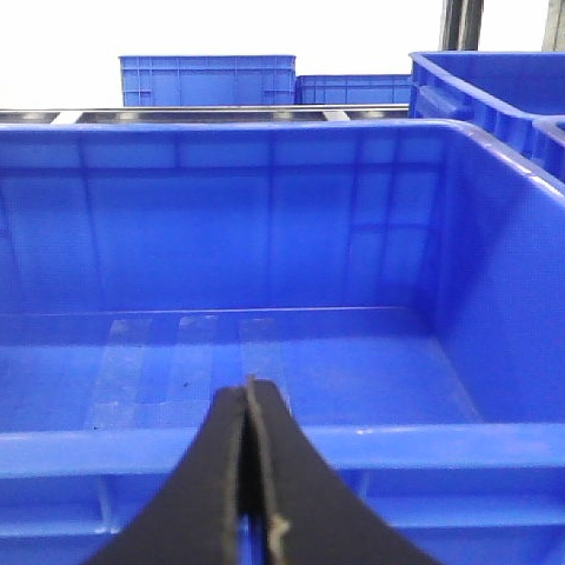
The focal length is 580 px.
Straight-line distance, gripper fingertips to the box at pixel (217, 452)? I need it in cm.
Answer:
Around 3.1cm.
